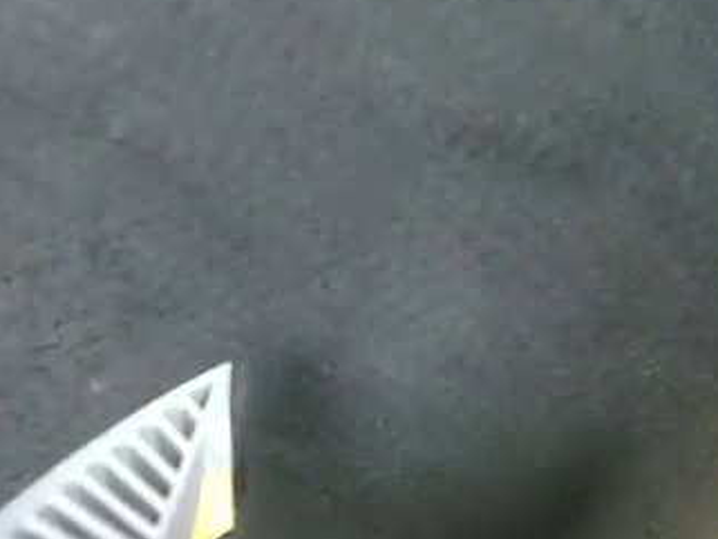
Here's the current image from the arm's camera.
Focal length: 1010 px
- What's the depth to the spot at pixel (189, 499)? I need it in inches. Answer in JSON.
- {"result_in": 4.3}
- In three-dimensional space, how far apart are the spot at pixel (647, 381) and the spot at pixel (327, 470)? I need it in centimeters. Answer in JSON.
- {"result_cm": 4.8}
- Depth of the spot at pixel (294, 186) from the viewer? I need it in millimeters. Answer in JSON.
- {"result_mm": 137}
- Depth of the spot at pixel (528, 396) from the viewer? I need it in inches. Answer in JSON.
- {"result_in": 5.9}
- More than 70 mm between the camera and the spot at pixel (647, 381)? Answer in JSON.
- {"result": true}
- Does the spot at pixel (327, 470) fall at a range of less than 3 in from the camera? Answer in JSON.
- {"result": false}
